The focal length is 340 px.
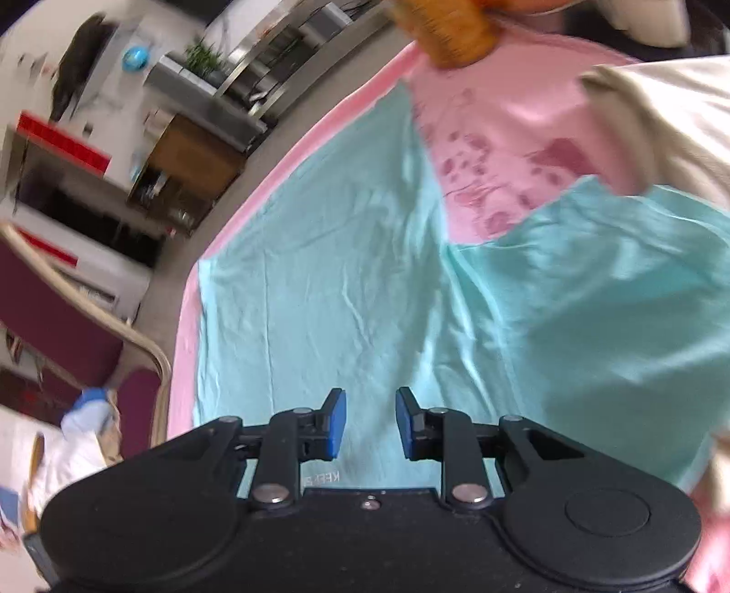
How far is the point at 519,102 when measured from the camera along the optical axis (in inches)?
7.20

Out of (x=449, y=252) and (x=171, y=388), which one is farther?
(x=171, y=388)

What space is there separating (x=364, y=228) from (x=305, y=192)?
125mm

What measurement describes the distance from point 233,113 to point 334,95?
757 mm

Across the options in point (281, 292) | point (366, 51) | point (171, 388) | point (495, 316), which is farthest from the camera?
point (366, 51)

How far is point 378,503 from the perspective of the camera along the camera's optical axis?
5.5cm

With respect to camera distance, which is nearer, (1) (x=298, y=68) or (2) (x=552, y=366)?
(2) (x=552, y=366)

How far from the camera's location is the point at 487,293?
147 millimetres

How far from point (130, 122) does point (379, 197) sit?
104.84 inches

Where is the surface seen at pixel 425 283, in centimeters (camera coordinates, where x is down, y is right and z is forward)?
(-1.7, 2.7, 17.5)

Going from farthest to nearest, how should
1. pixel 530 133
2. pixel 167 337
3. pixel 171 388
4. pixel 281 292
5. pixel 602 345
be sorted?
pixel 167 337 > pixel 171 388 > pixel 281 292 > pixel 530 133 > pixel 602 345

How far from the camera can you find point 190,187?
200.9 centimetres

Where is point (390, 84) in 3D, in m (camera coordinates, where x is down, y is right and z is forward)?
(-0.248, 0.019, 0.305)

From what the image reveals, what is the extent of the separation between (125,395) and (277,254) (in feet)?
1.389

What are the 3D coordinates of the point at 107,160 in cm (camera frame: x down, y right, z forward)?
(-124.9, -212.4, 190.3)

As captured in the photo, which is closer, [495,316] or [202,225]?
[495,316]

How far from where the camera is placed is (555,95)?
0.538 ft

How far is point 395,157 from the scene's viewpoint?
9.67 inches

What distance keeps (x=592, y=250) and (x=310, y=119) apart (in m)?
1.861

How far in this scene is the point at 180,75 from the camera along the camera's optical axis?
57.62 inches

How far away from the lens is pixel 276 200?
360mm

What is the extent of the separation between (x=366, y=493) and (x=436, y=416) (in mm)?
42

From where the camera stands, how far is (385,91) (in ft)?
1.001
